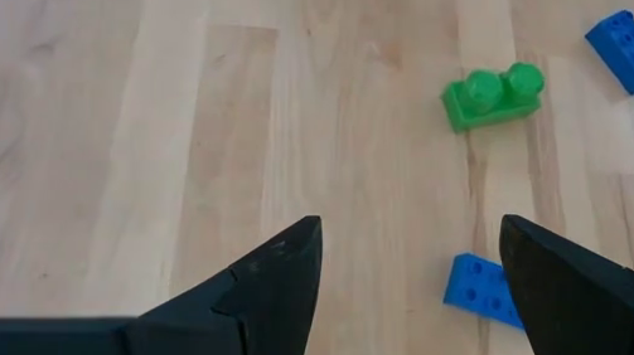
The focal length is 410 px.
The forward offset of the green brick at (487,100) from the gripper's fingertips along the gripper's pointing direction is 174 millimeters.
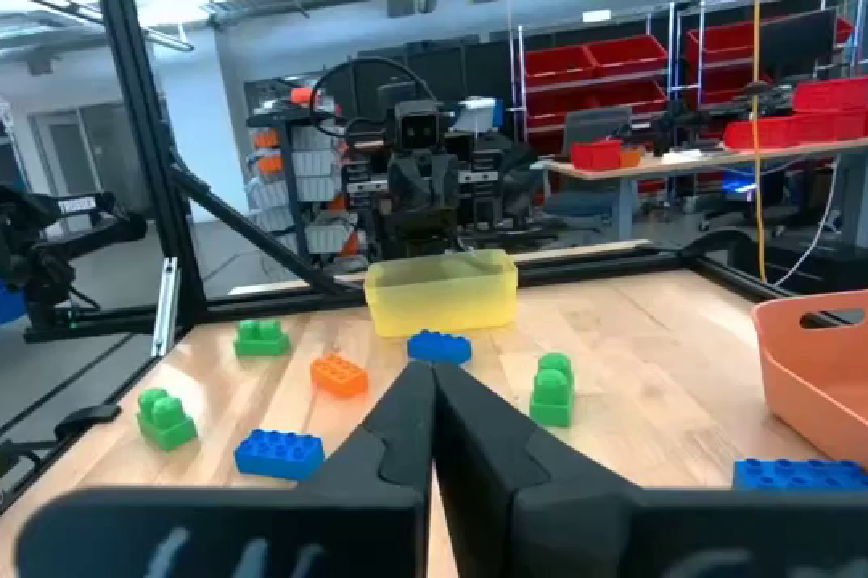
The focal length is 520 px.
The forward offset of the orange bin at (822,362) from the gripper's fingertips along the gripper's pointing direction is 258 millimeters.
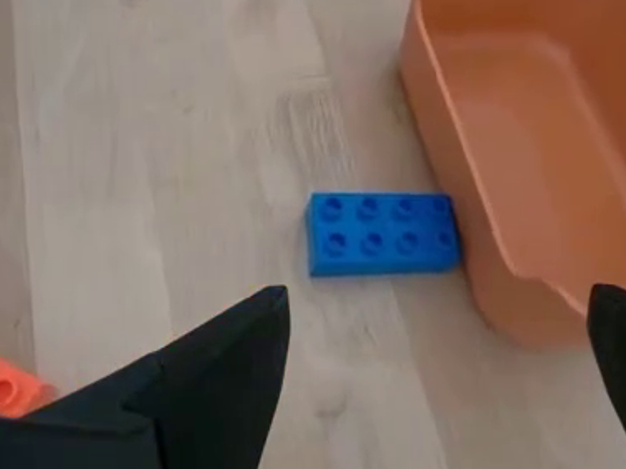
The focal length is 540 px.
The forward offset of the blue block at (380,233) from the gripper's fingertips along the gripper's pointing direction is 112 millimeters.
